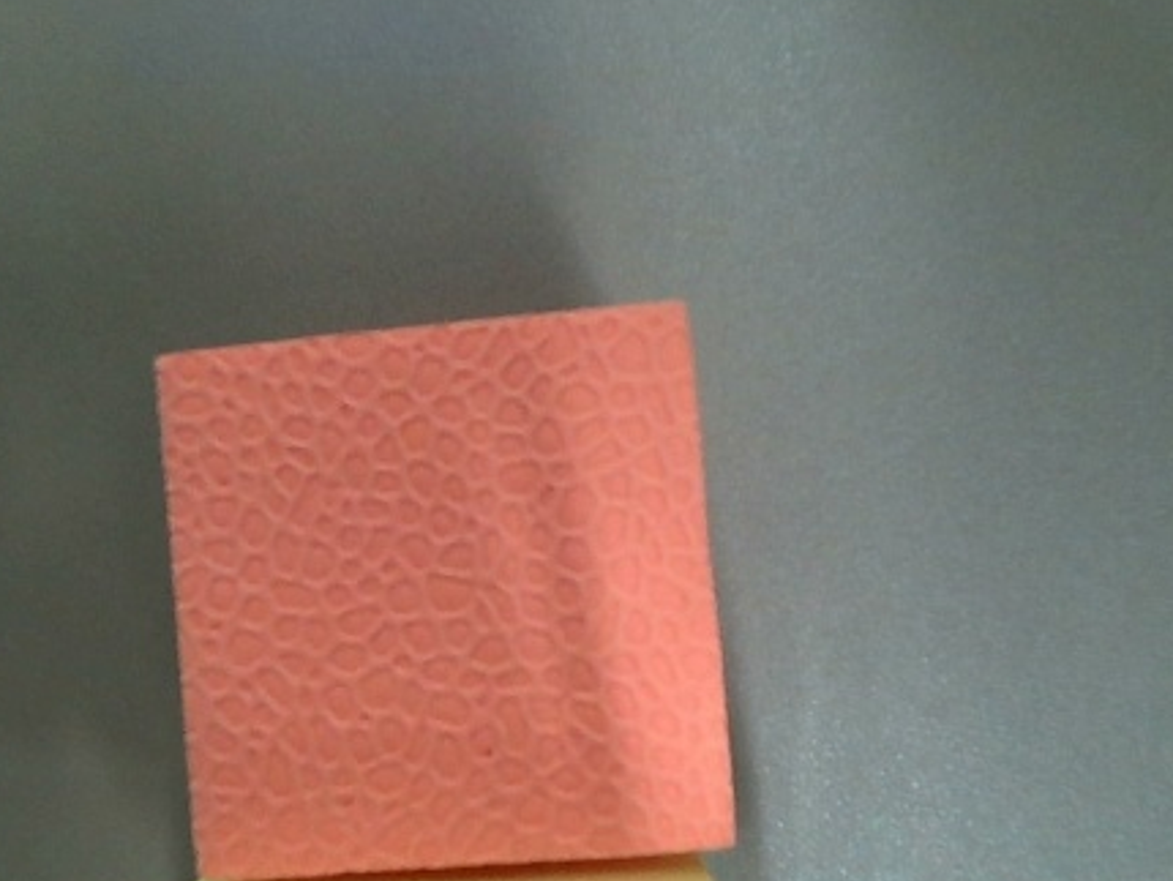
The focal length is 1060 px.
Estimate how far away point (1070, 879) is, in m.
0.168
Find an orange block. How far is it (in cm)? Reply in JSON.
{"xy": [443, 579], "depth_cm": 11.3}
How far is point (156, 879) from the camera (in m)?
0.174
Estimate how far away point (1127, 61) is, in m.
0.172
